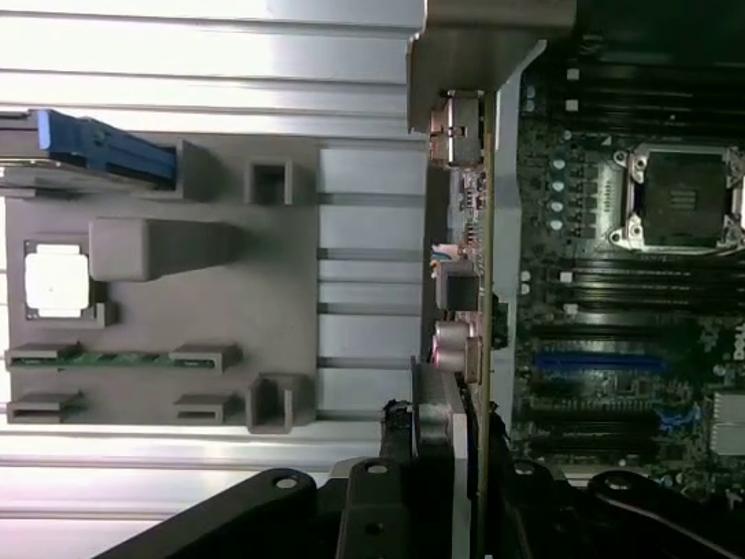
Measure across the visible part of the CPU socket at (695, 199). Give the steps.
Real size ~ 8.0 cm
Opposite edges: (625, 196), (739, 202)
Size in the image = sqrt((739 - 625)**2 + (202 - 196)**2) = 114 px
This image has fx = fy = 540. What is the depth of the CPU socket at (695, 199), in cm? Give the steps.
Depth = focal length * real size / size in the image = 540 * 8.0 / 114 = 37.9 cm
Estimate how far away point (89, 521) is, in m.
0.400
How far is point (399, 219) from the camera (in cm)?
39.0
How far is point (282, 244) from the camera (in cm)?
38.3
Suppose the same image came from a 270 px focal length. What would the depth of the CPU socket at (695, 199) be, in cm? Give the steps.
Depth = focal length * real size / size in the image = 270 * 8.0 / 114 = 18.9 cm
